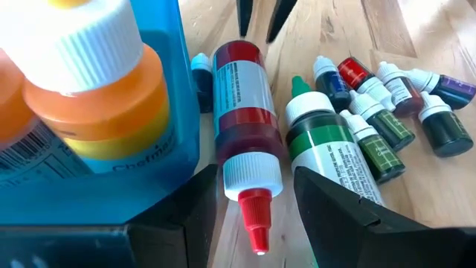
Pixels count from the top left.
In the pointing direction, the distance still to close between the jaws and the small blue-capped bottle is 6.9 cm.
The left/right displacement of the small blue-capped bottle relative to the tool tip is 3.6 cm left.
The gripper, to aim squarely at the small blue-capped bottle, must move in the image up.
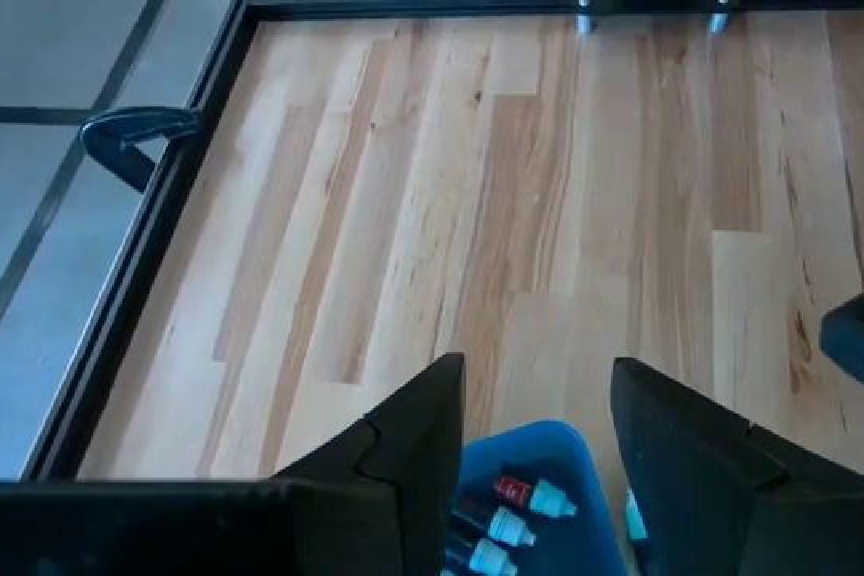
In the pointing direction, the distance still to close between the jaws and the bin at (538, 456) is 14.5 cm.
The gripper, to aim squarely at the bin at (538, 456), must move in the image down.
